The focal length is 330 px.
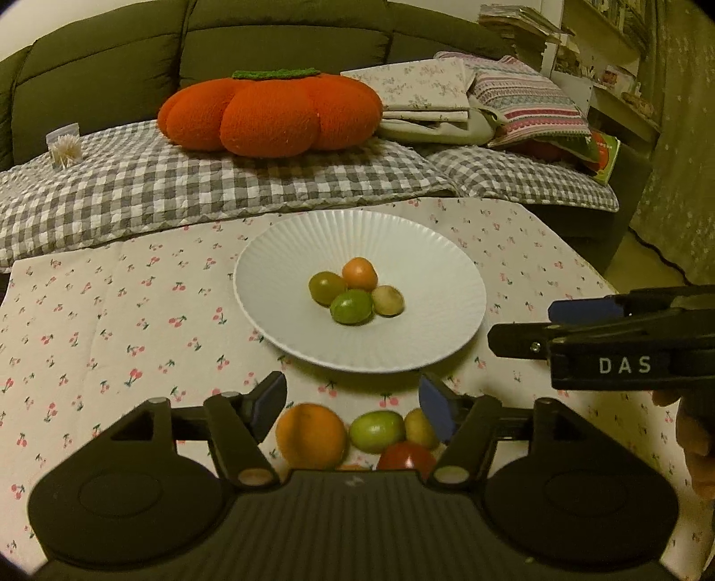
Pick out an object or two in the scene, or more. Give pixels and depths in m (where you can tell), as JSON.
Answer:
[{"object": "checked blanket", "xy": [179, 188], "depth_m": 0.363}, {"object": "orange pumpkin cushion", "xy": [268, 116], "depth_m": 0.356}, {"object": "orange fruit", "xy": [311, 436], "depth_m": 0.172}, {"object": "white ribbed plate", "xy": [425, 268], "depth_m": 0.318}, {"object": "toothpick holder", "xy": [65, 148]}]

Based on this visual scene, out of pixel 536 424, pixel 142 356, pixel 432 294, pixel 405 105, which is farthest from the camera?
pixel 405 105

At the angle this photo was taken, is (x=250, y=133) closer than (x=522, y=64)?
Yes

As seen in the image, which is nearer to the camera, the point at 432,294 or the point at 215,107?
the point at 432,294

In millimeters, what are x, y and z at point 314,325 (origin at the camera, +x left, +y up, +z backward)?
(30, -20, -257)

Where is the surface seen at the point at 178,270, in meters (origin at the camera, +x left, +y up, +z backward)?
(0.180, 0.030, -0.311)

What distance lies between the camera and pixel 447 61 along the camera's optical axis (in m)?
0.606

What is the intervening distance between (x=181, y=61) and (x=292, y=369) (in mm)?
910

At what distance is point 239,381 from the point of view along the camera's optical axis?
0.226 m

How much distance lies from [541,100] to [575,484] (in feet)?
2.719

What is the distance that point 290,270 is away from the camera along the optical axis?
0.300 metres

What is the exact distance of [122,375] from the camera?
0.703ft

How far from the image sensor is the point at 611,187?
686mm

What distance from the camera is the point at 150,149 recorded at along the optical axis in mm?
417

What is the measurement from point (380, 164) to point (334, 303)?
0.970 feet

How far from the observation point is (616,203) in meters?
0.668

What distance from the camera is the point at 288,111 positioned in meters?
0.365

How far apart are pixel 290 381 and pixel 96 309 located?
0.713 feet
